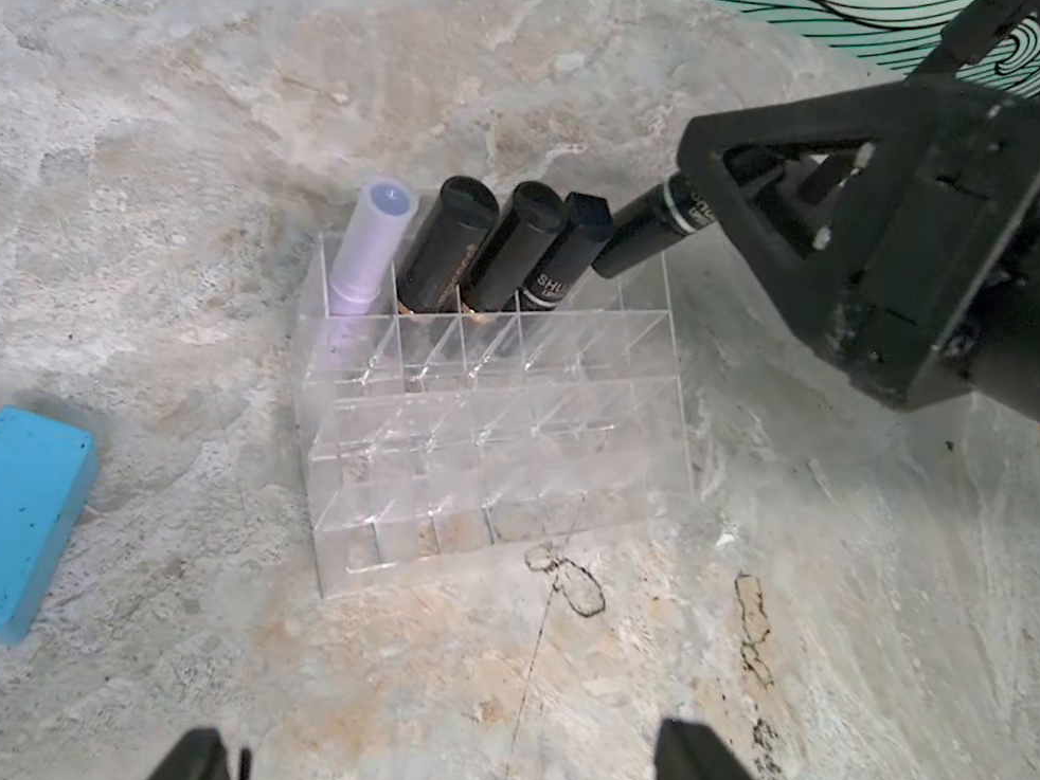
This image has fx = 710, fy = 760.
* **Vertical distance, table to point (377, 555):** 0.0 inches
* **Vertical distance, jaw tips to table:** 6.2 inches
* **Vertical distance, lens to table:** 10.1 inches
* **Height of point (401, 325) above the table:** 2.1 inches
